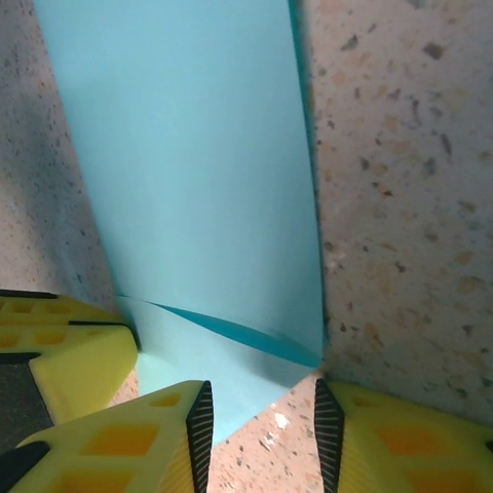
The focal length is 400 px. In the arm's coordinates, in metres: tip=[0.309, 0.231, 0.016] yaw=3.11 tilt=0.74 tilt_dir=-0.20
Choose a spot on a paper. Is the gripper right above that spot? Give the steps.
Paper: at (180, 89)
Going straight down, the gripper lands at: (290, 379)
Offset right in the picture ≈ -0.033 m
Offset up in the picture ≈ 0.068 m
Picture right, in the arm's axes = (cos(yaw), sin(yaw)) = (cos(3.11), sin(3.11)) = (-1.000, 0.032)
Picture up, in the arm's axes = (-sin(yaw), cos(yaw)) = (-0.032, -1.000)
Move = offset right × picture right + offset up × picture up = -0.033 × (-1.000, 0.032) + 0.068 × (-0.032, -1.000) = (0.031, -0.069) m
Target = tip + move = (0.309, 0.231) + (0.031, -0.069) = (0.340, 0.162) m
Distance to move = √(0.031² + (-0.069)²) = 0.076 m
Lined up (within 0.02 m)? 0.076 ≥ 0.02, so no
